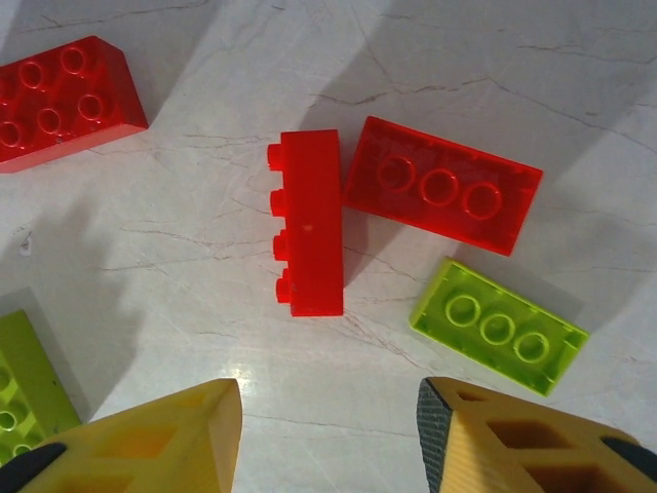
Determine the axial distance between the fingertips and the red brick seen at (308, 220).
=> 6 centimetres
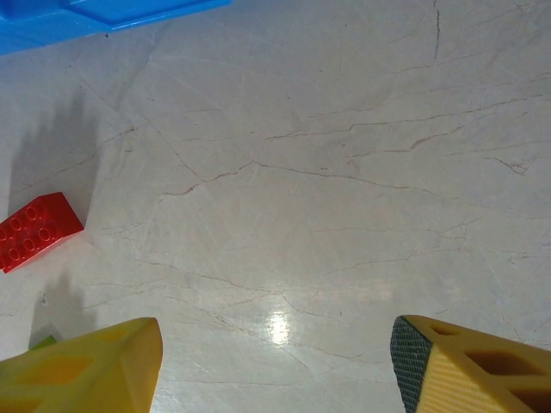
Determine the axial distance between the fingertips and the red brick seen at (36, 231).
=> 13 centimetres
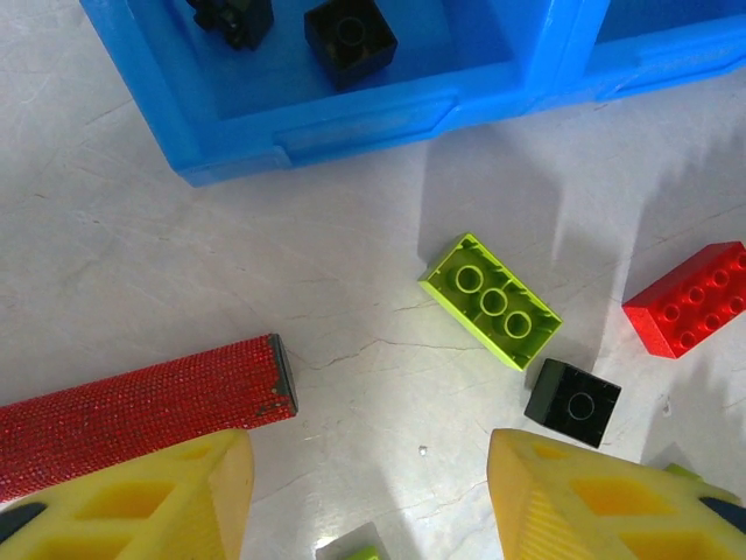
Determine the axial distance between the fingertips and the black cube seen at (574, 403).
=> 10 centimetres
